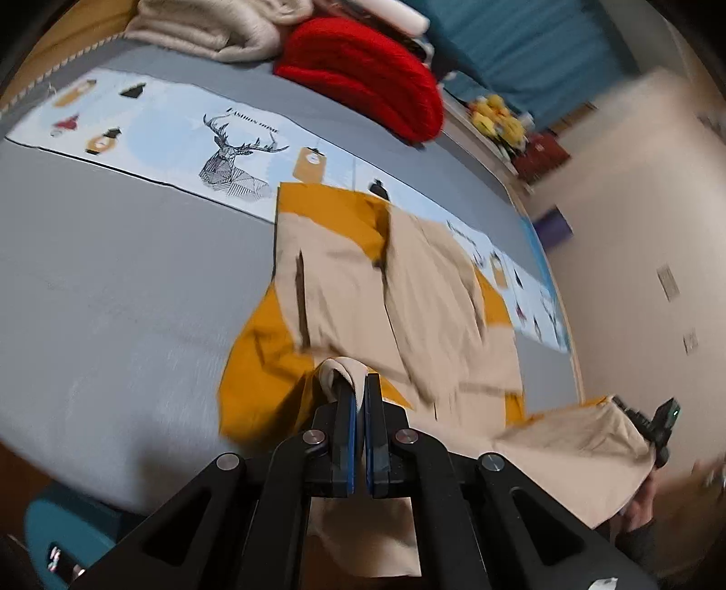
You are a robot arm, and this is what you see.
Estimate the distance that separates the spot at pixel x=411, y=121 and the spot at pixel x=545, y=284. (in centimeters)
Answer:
92.1 cm.
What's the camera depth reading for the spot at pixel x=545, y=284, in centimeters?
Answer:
108.1 cm.
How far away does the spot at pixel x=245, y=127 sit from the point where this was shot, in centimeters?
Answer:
41.3 cm.
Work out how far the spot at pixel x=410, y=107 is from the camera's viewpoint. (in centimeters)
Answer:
66.7 cm.
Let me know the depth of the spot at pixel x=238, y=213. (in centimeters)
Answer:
34.3 cm.
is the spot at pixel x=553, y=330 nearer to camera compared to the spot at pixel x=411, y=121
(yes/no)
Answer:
No.
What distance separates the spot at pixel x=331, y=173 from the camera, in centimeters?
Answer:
49.9 cm.
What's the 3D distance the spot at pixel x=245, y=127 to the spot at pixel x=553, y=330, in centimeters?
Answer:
120.5 cm.
